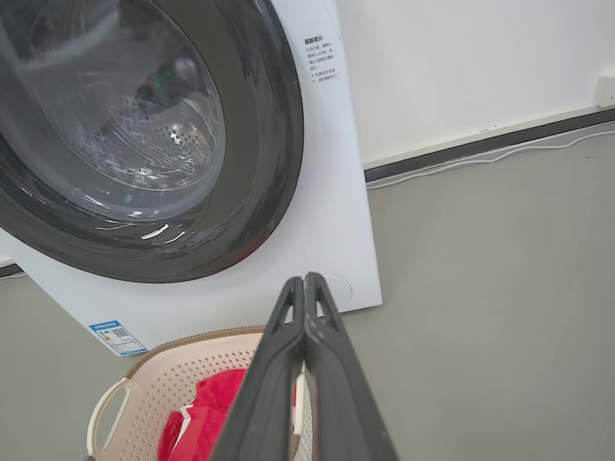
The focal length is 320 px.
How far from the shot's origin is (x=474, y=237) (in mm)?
672

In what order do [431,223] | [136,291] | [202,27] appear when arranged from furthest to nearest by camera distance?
[431,223] > [136,291] > [202,27]

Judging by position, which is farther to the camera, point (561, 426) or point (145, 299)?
point (145, 299)

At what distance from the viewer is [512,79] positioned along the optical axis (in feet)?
2.66

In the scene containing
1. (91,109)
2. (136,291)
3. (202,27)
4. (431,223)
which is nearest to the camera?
(202,27)

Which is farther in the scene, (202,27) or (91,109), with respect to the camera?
(91,109)

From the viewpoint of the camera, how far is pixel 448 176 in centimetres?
86.4

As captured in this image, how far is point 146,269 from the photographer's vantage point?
0.47 m

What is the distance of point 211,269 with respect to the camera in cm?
46.9

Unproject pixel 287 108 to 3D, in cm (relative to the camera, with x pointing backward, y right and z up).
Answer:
(-33.0, -2.1, 12.8)

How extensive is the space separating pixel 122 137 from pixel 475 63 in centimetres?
82.1

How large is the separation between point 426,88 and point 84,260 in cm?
85.1

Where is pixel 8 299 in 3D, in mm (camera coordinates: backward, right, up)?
(-1027, -1030, -240)

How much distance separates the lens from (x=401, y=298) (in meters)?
0.61

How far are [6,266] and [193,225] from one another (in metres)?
1.22

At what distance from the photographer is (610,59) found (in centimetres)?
76.9

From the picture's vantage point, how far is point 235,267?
1.699 feet

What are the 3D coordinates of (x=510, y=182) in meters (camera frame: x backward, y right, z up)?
(-0.768, 0.492, 0.116)

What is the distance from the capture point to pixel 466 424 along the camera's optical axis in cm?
42.3

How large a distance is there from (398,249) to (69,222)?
610 millimetres

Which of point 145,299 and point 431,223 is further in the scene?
point 431,223

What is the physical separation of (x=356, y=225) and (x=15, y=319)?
1123mm

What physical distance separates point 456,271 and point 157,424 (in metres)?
0.60
